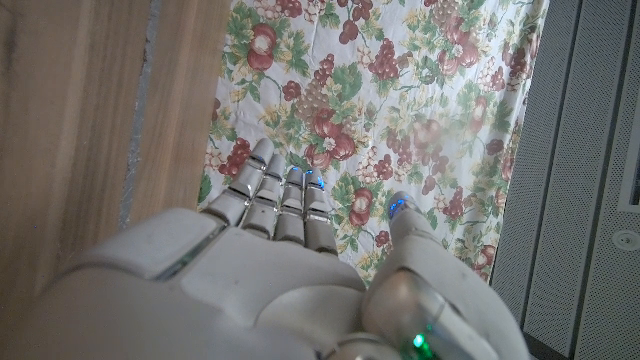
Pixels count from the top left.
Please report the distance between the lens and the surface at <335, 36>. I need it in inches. The depth is 20.9 in.
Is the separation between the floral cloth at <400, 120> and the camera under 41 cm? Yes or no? No.
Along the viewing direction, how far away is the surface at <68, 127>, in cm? Estimated at 15.8 cm.
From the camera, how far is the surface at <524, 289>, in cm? That's 115.3 cm.
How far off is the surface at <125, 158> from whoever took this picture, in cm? Looks like 22.4 cm.
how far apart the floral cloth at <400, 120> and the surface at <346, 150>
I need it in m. Around 0.164 m.
